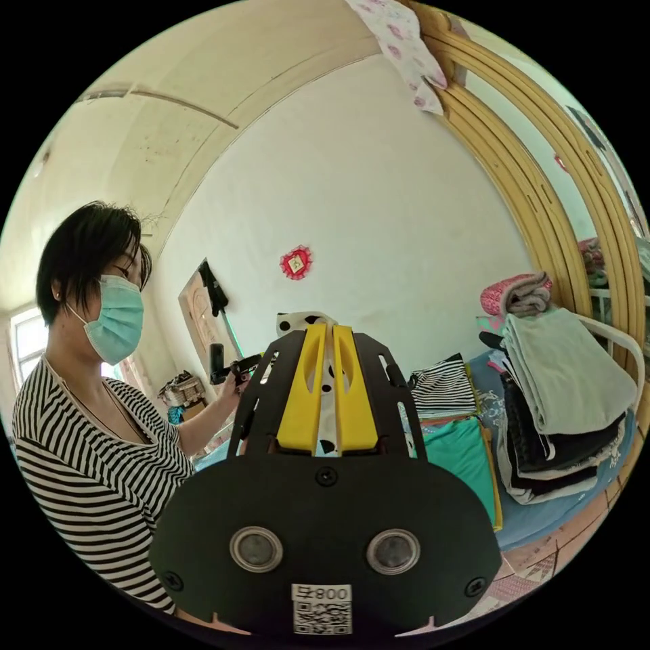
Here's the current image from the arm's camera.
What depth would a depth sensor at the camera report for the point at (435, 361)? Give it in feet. Somewhere near 4.2 feet.
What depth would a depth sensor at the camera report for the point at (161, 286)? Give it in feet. Somewhere near 9.4 feet.
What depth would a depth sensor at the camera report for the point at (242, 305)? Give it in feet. Somewhere near 6.3 feet.
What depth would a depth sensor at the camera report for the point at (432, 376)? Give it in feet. Somewhere near 3.2 feet.
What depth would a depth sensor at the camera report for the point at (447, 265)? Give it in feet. Somewhere near 3.6 feet.
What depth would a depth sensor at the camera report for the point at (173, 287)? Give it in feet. Somewhere near 8.5 feet.
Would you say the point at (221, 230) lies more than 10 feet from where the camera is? no
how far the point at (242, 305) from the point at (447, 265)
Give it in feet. It's about 6.3 feet.
